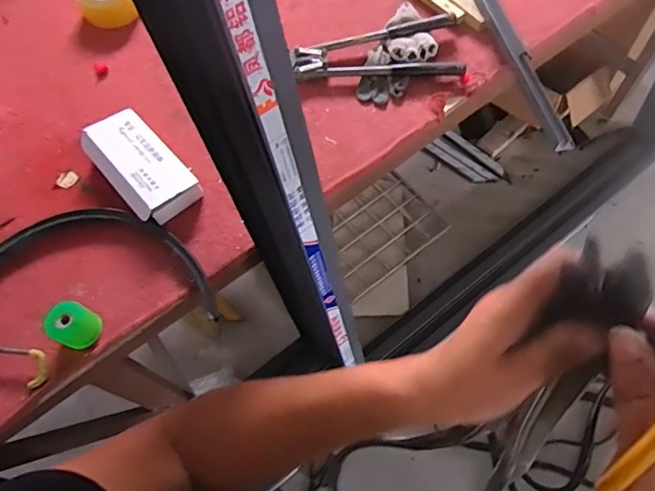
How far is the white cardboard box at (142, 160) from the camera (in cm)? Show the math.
Endpoints: (98, 121), (179, 214)
Physical size ≈ 21.6 cm
Size in pixels = √((179 - 98)² + (214 - 121)²) = 123 px
Focal length ≈ 510 px
Distance = focal length · physical size / size in pixels = 510 · 21.6 / 123 = 89.6 cm
